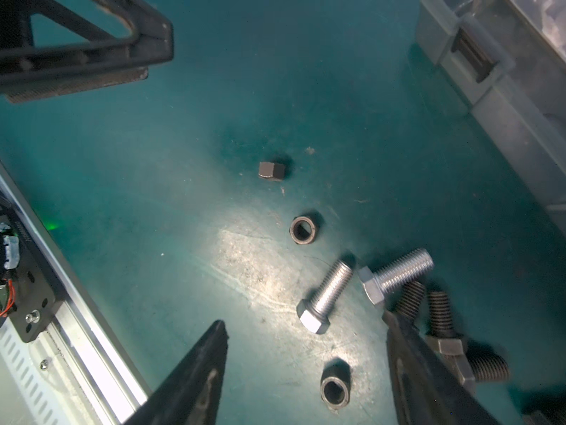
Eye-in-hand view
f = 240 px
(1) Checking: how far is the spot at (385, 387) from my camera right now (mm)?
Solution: 174
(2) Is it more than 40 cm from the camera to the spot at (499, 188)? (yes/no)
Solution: No.
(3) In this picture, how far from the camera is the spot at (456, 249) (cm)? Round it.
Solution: 16
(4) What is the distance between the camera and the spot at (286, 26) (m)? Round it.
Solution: 0.21
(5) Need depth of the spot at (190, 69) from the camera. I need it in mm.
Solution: 239
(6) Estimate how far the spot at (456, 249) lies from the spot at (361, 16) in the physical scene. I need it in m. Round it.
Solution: 0.19
